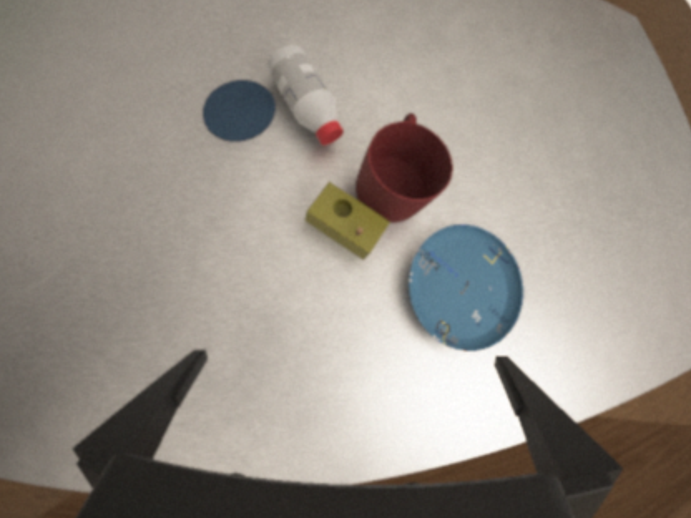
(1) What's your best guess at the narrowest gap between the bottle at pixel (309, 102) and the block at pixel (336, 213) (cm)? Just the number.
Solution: 5.2
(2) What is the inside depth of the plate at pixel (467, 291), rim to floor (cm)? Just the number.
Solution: 1.5
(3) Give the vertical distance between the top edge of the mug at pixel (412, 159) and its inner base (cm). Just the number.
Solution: 7.4
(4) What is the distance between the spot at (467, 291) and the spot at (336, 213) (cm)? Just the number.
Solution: 17.5
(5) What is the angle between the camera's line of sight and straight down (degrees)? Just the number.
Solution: 16
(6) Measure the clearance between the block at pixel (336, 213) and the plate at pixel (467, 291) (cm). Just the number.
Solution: 4.3
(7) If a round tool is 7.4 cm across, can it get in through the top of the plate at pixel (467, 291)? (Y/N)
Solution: Y
